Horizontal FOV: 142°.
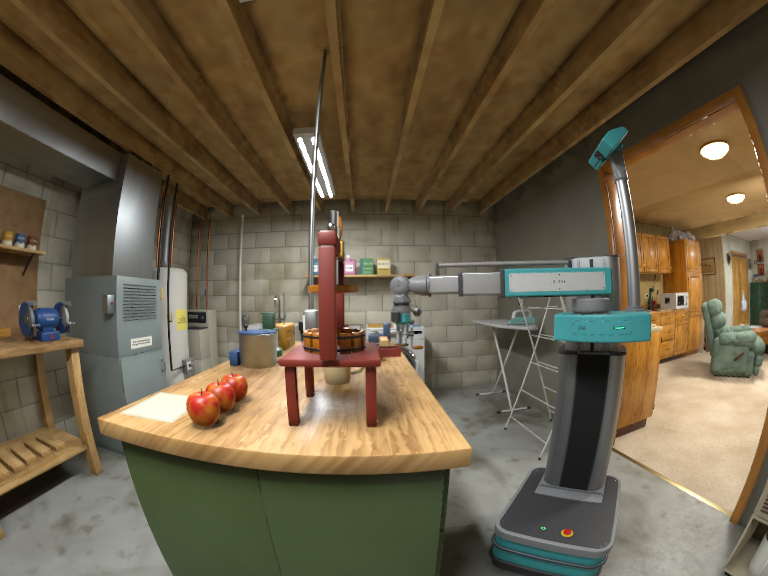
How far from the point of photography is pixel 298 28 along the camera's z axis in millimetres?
1051

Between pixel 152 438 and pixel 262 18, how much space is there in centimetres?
160.0

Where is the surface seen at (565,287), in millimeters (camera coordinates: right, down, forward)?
(596, -2, 896)

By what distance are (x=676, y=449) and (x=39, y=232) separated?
482.2 centimetres

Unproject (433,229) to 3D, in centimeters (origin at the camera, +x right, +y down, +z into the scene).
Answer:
(62.2, -73.5, 380.5)

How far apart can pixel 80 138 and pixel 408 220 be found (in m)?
3.491

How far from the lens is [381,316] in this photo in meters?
3.724

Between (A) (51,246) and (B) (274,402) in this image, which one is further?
(A) (51,246)

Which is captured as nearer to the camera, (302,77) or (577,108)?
(302,77)

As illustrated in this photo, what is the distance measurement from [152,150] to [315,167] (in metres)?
1.818

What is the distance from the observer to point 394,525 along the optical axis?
483mm

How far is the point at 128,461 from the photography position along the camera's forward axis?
0.449 m

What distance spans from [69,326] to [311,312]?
5.153 feet

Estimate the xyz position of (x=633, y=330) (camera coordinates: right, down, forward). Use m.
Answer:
(0.779, 0.133, 0.739)

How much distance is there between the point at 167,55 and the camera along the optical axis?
885mm

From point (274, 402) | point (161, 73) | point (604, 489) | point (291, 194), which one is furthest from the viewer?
point (291, 194)

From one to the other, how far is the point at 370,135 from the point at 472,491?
2547 millimetres

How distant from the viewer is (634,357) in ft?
5.842

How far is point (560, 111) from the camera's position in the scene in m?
1.643

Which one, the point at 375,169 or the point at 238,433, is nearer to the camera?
the point at 238,433

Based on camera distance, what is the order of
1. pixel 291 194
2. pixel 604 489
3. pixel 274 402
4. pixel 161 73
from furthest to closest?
pixel 291 194 > pixel 161 73 > pixel 604 489 > pixel 274 402

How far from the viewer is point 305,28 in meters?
1.058

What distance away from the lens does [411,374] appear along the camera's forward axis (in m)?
1.031
